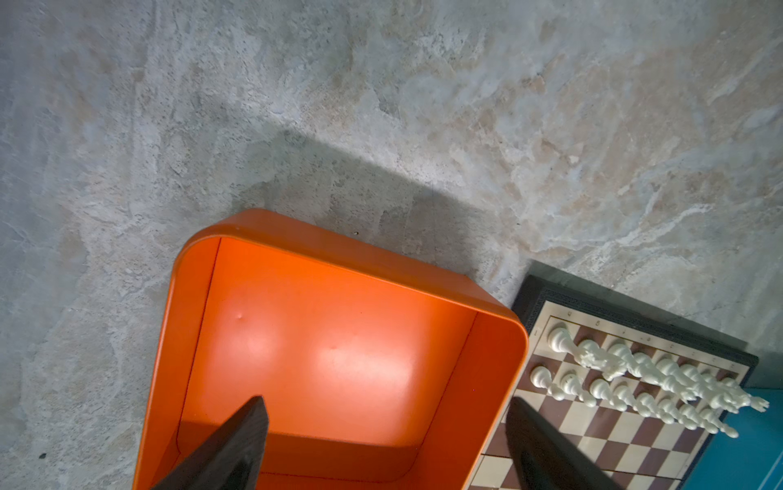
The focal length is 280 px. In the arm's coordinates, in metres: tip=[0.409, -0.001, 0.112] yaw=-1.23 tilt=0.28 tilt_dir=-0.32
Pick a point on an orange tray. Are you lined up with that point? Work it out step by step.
Orange tray: pixel (379, 353)
Going straight down, the gripper lands at: (358, 293)
Gap right in the image: about 0.015 m
Gap up in the image: about -0.046 m
Image right, in the arm's axes = (cos(yaw), sin(yaw)) = (cos(-1.23), sin(-1.23)) = (0.334, -0.942)
Image up, in the arm's axes = (-sin(yaw), cos(yaw)) = (0.942, 0.334)
Move = gap right * image right + gap up * image up = 0.015 * (0.334, -0.942) + (-0.046) * (0.942, 0.334) = (-0.038, -0.029) m
Goal = tip + move = (0.409, -0.001) + (-0.038, -0.029) = (0.371, -0.030) m
Length of the move = sqrt((-0.038)^2 + (-0.029)^2) = 0.048 m
Lined up (within 0.02 m)? 0.048 >= 0.02, so no
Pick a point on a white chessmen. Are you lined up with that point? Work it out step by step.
White chessmen: pixel (607, 393)
Going straight down, the gripper lands at: (358, 293)
Gap right in the image: about 0.203 m
Gap up in the image: about -0.091 m
Image right, in the arm's axes = (cos(yaw), sin(yaw)) = (cos(-1.23), sin(-1.23)) = (0.334, -0.942)
Image up, in the arm's axes = (-sin(yaw), cos(yaw)) = (0.942, 0.334)
Move = gap right * image right + gap up * image up = 0.203 * (0.334, -0.942) + (-0.091) * (0.942, 0.334) = (-0.018, -0.222) m
Goal = tip + move = (0.409, -0.001) + (-0.018, -0.222) = (0.391, -0.223) m
Length of the move = sqrt((-0.018)^2 + (-0.222)^2) = 0.223 m
Lined up (within 0.02 m)? 0.223 >= 0.02, so no
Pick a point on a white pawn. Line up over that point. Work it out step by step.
White pawn: pixel (539, 376)
Going straight down, the gripper lands at: (358, 293)
Gap right in the image: about 0.138 m
Gap up in the image: about -0.069 m
Image right, in the arm's axes = (cos(yaw), sin(yaw)) = (cos(-1.23), sin(-1.23)) = (0.334, -0.942)
Image up, in the arm's axes = (-sin(yaw), cos(yaw)) = (0.942, 0.334)
Move = gap right * image right + gap up * image up = 0.138 * (0.334, -0.942) + (-0.069) * (0.942, 0.334) = (-0.019, -0.153) m
Goal = tip + move = (0.409, -0.001) + (-0.019, -0.153) = (0.390, -0.154) m
Length of the move = sqrt((-0.019)^2 + (-0.153)^2) = 0.154 m
Lined up already (within 0.02 m)? 0.154 >= 0.02, so no
